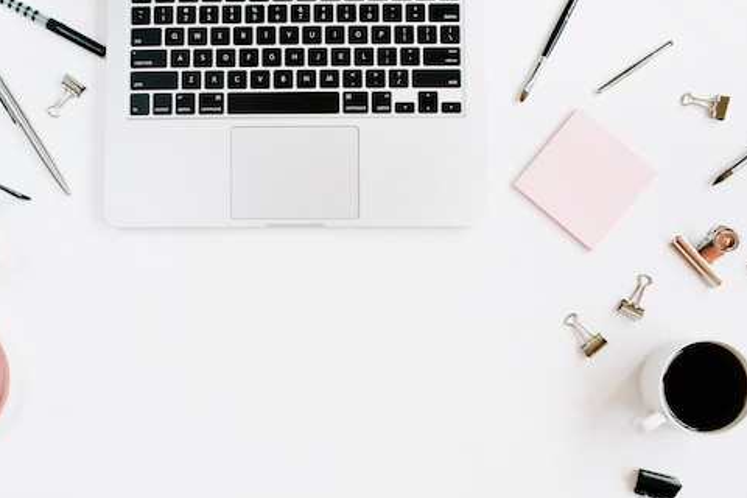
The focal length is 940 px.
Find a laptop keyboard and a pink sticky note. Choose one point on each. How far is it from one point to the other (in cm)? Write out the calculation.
Laptop keyboard: at (298, 52), depth ≈ 76.6 cm
Pink sticky note: at (584, 179), depth ≈ 77.7 cm
Difference in the image plane ≈ 25.8 cm
Depth difference = 77.7 - 76.6 = 1.1 cm
Straight-line distance = √(difference in the image plane² + depth difference²) = √(25.8² + 1.1²) = 25.8 cm
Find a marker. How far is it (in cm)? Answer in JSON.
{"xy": [42, 19], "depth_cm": 79.1}
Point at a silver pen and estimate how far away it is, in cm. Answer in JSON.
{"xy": [24, 123], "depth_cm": 78.9}
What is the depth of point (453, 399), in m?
0.779
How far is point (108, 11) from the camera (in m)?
0.775
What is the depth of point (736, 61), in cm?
78.7
